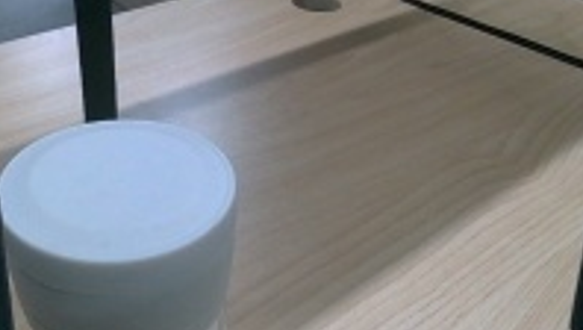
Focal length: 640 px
(1) Between pixel <413, 228> and pixel <372, 113>, which is at greater depth?
Solution: Pixel <372, 113>
(2) For my depth test, please say which of pixel <272, 275> and pixel <42, 45> is the farther object.
Solution: Pixel <42, 45>
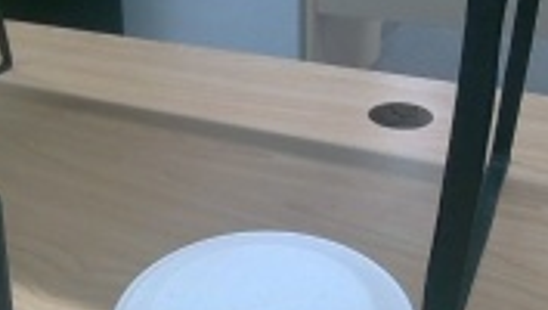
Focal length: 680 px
(3) Between pixel <342, 286> and pixel <159, 234>, which is at greater depth?
Solution: Pixel <159, 234>
(4) For my depth test, please say which of pixel <329, 48> and pixel <140, 175> is the farther object.
Solution: Pixel <329, 48>
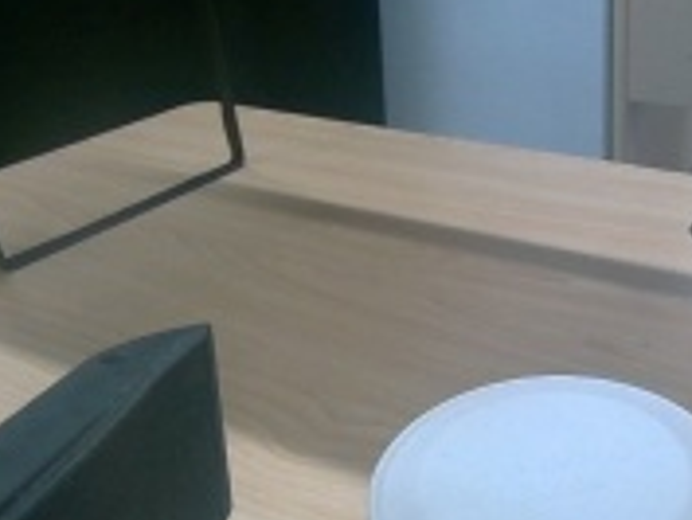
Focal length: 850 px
(5) Between pixel <48, 166> and pixel <99, 432>, which is at greater depth?
Solution: Pixel <48, 166>
(6) For my depth test, please say which of pixel <236, 400> and pixel <635, 146> is the farther object.
Solution: Pixel <635, 146>
